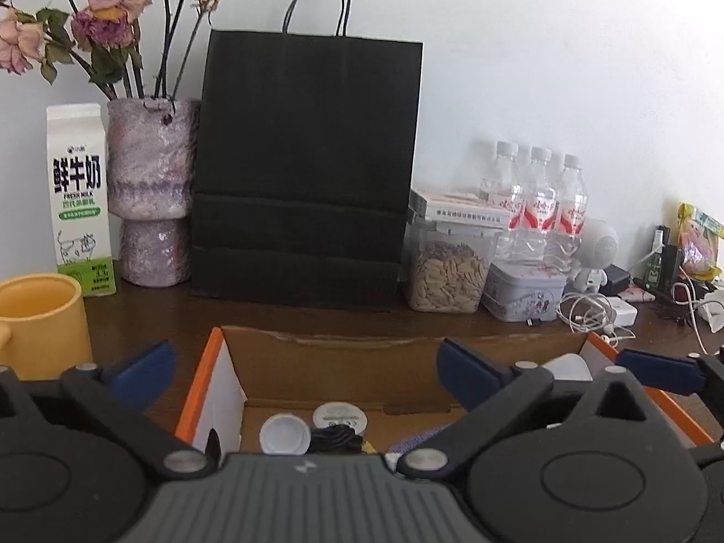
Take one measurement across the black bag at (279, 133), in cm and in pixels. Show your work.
True size ≈ 24.9 cm
Opposite edges: (199, 126), (413, 146)
Size in the image = sqrt((413 - 199)^2 + (146 - 126)^2) = 215 px
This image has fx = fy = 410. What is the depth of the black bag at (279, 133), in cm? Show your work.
Depth = focal length * true size / size in the image = 410 * 24.9 / 215 = 47.5 cm
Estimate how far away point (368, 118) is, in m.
0.449
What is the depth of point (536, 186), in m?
0.541
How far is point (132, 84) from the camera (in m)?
0.524
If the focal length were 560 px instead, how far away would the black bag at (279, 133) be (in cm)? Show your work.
Depth = focal length * true size / size in the image = 560 * 24.9 / 215 = 64.9 cm
